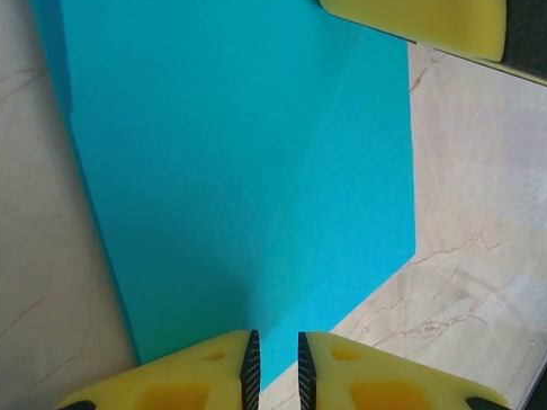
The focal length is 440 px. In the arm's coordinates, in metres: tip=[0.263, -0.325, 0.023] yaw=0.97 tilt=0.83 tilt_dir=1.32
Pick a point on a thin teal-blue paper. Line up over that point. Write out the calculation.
Thin teal-blue paper: at (239, 117)
Spot straight below the gripper: (256, 342)
Error right in the picture ≈ -0.005 m
Error up in the picture ≈ 0.049 m
Picture right, in the arm's axes = (cos(yaw), sin(yaw)) = (cos(0.97), sin(0.97)) = (0.565, 0.825)
Picture up, in the arm's axes = (-sin(yaw), cos(yaw)) = (-0.825, 0.565)
Move = error right × picture right + error up × picture up = -0.005 × (0.565, 0.825) + 0.049 × (-0.825, 0.565) = (-0.043, 0.024) m
Target = tip + move = (0.263, -0.325) + (-0.043, 0.024) = (0.220, -0.301) m
Length of the move = √((-0.043)² + 0.024²) = 0.049 m
Lined up before the move (within 0.02 m)? 0.049 ≥ 0.02, so no
